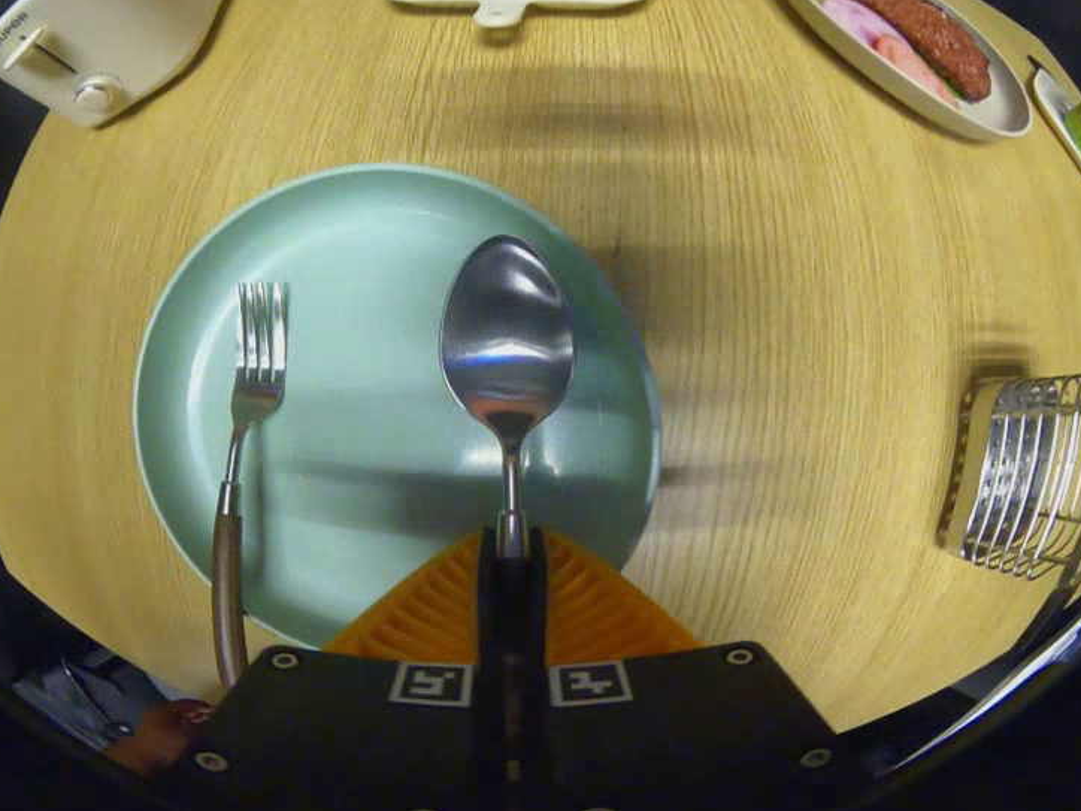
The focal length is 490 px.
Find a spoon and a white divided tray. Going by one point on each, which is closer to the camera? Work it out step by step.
Spoon: pixel (508, 339), depth ≈ 14.3 cm
White divided tray: pixel (503, 9), depth ≈ 19.5 cm
Comparison: 14.3 < 19.5
Closer: spoon
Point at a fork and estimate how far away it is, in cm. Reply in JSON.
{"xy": [260, 383], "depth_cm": 18.8}
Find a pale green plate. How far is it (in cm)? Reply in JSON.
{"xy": [360, 229], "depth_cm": 18.9}
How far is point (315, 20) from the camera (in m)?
0.24
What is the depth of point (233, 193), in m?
0.22
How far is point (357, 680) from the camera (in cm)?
5.8
